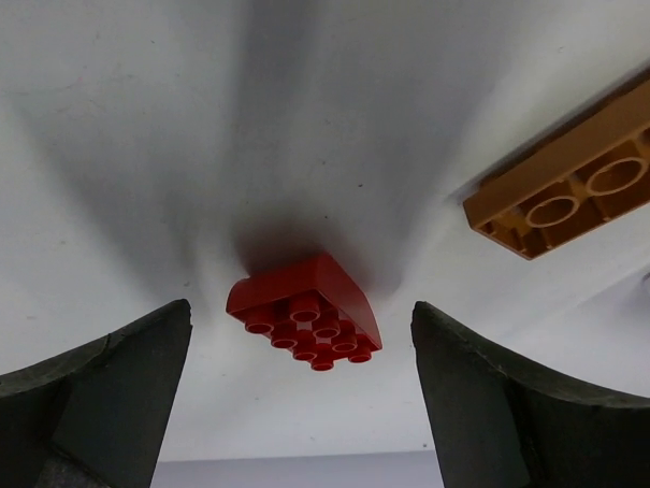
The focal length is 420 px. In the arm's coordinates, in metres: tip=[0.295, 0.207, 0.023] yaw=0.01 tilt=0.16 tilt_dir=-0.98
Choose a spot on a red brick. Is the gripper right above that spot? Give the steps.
Red brick: pixel (317, 293)
Spot straight below the gripper: (299, 308)
Gap right in the image ≈ 0.006 m
Gap up in the image ≈ 0.022 m
Image right, in the arm's axes = (cos(yaw), sin(yaw)) = (cos(0.01), sin(0.01)) = (1.000, 0.010)
Image up, in the arm's axes = (-sin(yaw), cos(yaw)) = (-0.010, 1.000)
Move = gap right · image right + gap up · image up = 0.006 · (1.000, 0.010) + 0.022 · (-0.010, 1.000) = (0.006, 0.022) m
Target = tip + move = (0.295, 0.207) + (0.006, 0.022) = (0.301, 0.229) m
Distance to move = √(0.006² + 0.022²) = 0.023 m
Lined up (within 0.02 m)? 0.023 ≥ 0.02, so no
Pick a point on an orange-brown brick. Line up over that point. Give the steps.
Orange-brown brick: pixel (564, 188)
Spot straight below the gripper: (299, 308)
Gap right in the image ≈ 0.070 m
Gap up in the image ≈ 0.054 m
Image right, in the arm's axes = (cos(yaw), sin(yaw)) = (cos(0.01), sin(0.01)) = (1.000, 0.010)
Image up, in the arm's axes = (-sin(yaw), cos(yaw)) = (-0.010, 1.000)
Move = gap right · image right + gap up · image up = 0.070 · (1.000, 0.010) + 0.054 · (-0.010, 1.000) = (0.069, 0.055) m
Target = tip + move = (0.295, 0.207) + (0.069, 0.055) = (0.364, 0.262) m
Distance to move = √(0.069² + 0.055²) = 0.088 m
Lined up before moving (within 0.02 m)? 0.088 ≥ 0.02, so no
